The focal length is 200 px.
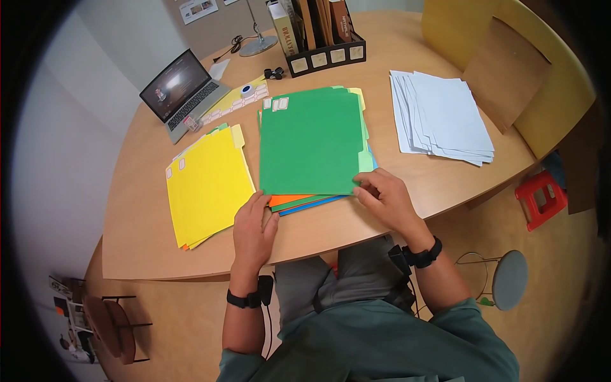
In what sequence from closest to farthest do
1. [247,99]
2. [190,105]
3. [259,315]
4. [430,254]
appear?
[430,254] → [259,315] → [247,99] → [190,105]

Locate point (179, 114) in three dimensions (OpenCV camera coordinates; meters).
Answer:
(-0.571, -0.340, 0.661)

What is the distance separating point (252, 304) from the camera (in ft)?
1.11

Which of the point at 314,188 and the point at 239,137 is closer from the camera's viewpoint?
the point at 314,188

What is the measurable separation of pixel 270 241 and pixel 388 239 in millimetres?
374

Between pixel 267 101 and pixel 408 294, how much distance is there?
67.8 centimetres

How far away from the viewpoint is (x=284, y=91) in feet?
1.85

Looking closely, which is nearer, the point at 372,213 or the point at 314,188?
the point at 372,213

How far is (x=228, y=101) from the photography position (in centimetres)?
61.2

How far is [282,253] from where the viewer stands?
1.276 feet

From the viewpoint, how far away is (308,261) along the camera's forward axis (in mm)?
657

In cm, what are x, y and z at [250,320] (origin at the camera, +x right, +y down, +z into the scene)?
(-12.4, 26.1, 32.5)

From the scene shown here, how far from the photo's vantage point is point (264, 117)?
1.644ft

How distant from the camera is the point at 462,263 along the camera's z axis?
869mm

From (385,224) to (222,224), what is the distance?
13.71 inches

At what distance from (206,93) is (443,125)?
87.2 cm

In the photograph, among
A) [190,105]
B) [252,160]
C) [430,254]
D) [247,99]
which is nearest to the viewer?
[430,254]

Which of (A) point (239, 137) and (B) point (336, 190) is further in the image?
(A) point (239, 137)

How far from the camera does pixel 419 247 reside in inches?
12.06

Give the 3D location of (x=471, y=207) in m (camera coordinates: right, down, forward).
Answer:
(1.013, 0.093, 0.921)

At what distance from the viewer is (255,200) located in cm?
39.3

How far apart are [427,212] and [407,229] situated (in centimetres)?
8.8

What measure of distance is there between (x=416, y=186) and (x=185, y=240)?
0.57 m
